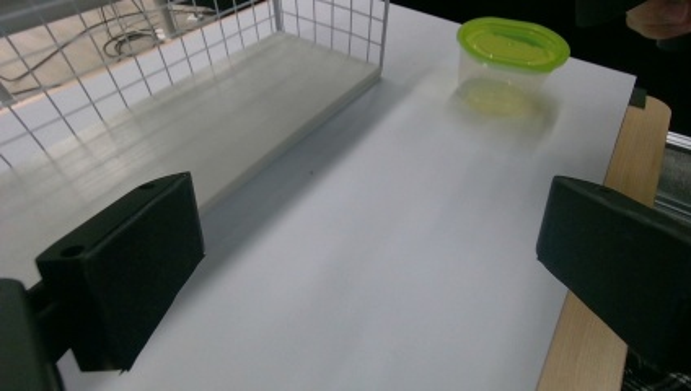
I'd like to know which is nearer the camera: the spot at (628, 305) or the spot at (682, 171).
The spot at (628, 305)
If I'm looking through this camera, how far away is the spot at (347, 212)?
Around 27.3 cm
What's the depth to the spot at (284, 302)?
Around 22.4 cm
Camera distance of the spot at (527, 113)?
Around 36.6 cm
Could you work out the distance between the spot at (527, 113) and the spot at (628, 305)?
Around 34.4 cm
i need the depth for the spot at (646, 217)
Around 6.6 cm
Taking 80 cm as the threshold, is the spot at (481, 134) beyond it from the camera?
No
